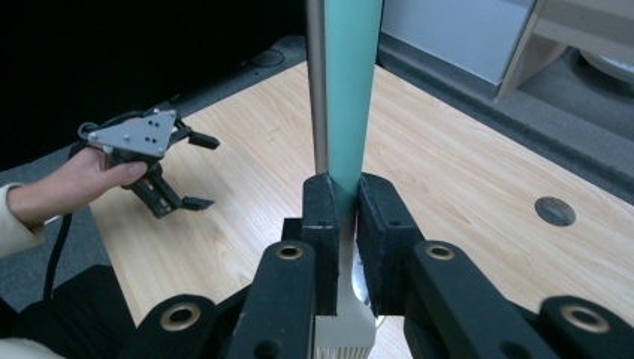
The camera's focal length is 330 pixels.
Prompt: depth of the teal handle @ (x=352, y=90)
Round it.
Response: 8 cm.

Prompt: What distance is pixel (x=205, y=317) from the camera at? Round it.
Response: 5 cm.

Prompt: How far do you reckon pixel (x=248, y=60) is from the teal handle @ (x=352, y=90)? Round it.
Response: 184 cm.

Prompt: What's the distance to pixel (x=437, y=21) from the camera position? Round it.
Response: 159 cm.

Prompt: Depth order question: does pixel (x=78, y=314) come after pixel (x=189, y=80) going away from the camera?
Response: No.

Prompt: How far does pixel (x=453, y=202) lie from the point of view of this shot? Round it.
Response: 47 cm.

